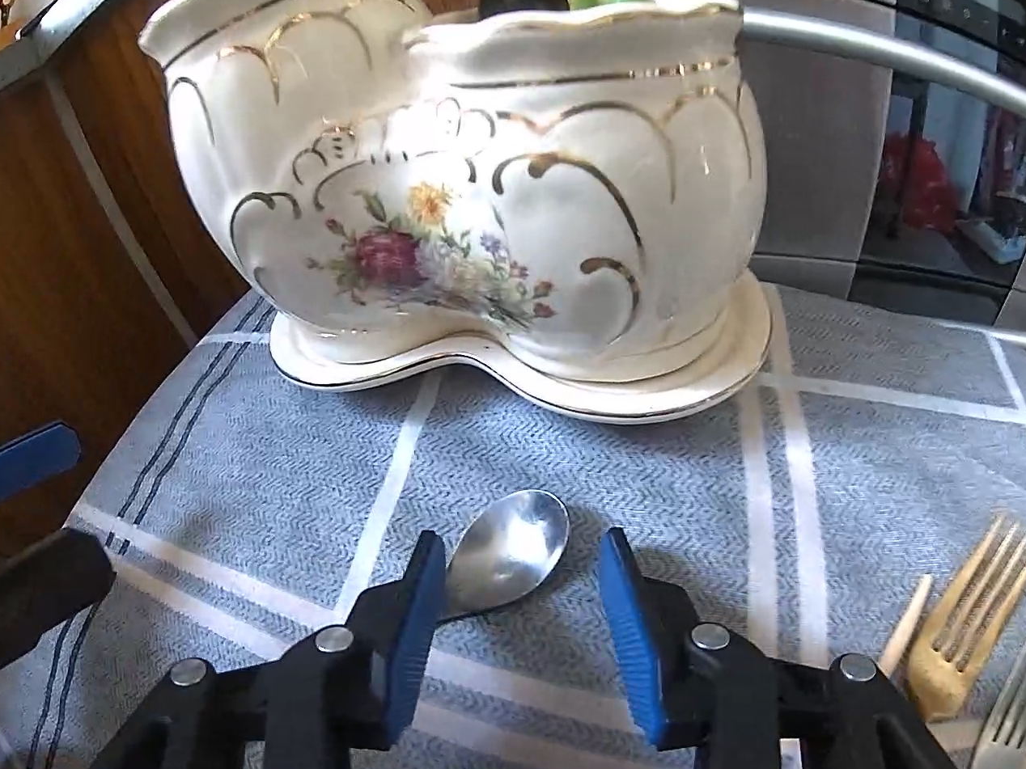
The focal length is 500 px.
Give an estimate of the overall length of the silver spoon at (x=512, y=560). 4.5 centimeters.
